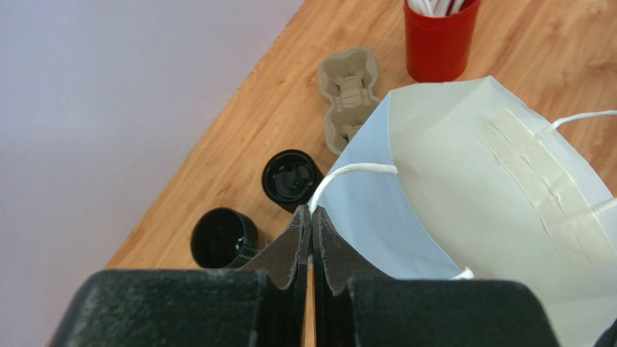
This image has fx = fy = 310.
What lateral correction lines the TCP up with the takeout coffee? 3.5 centimeters to the left
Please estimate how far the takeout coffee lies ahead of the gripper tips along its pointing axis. ~23.5 centimeters
